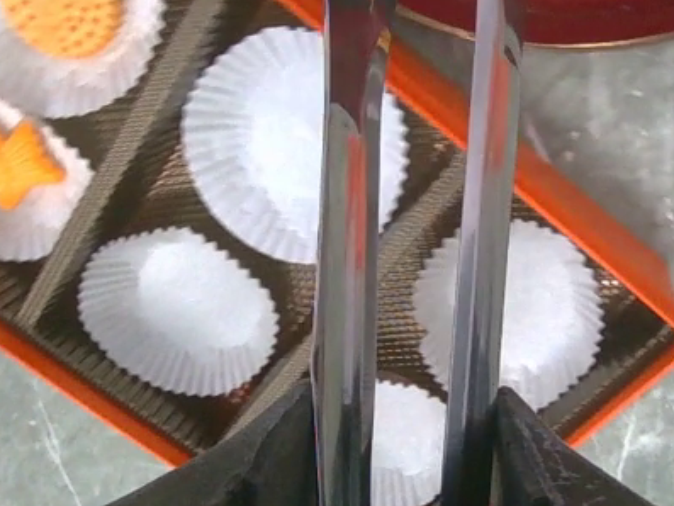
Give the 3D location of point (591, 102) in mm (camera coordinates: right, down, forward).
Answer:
(102, -60, 286)

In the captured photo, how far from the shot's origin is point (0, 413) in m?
0.43

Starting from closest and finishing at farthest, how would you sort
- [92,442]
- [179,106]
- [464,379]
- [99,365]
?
[464,379], [179,106], [99,365], [92,442]

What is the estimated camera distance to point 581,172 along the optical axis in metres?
0.30

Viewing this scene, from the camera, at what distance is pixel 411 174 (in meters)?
0.29

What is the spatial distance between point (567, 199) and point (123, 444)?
0.28 metres

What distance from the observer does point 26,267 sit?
36.2 cm

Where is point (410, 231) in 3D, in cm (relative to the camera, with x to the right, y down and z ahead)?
(2.8, -0.8, 27.6)

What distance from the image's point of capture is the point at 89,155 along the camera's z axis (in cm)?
34.2

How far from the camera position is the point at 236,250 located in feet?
1.11

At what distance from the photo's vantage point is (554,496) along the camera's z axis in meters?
0.08

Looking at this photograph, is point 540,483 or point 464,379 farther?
point 464,379

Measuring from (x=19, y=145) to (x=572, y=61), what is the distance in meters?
0.24

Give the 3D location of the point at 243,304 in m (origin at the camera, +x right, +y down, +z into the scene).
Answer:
(-0.040, 0.024, 0.339)

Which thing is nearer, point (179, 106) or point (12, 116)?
point (179, 106)

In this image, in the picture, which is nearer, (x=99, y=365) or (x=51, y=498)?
(x=99, y=365)

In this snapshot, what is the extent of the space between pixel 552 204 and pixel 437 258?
0.190 feet

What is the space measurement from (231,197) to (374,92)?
0.627ft

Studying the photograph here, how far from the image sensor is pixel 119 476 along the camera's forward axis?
42.9cm

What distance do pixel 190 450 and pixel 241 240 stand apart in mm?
102

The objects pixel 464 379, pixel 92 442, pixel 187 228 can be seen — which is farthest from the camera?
pixel 92 442

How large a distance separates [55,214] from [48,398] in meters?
0.12

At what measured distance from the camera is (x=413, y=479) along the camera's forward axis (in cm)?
35.3
